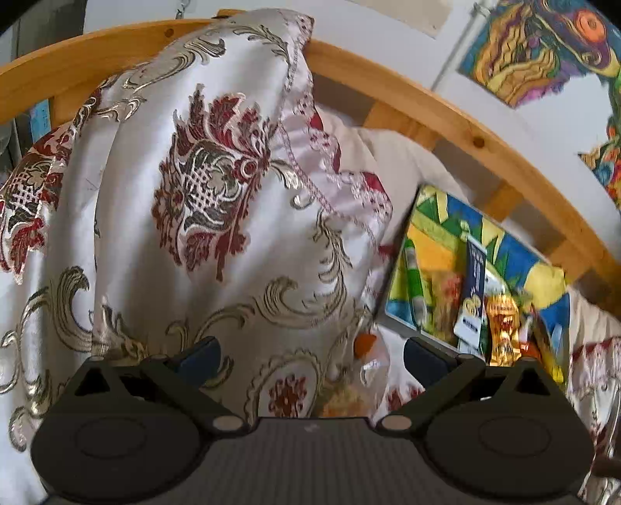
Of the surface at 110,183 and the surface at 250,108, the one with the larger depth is the surface at 250,108.
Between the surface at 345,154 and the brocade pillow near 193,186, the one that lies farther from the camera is the surface at 345,154.
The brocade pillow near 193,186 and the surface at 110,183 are 2.9 in apart.
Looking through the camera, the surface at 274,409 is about 7.3 in away.
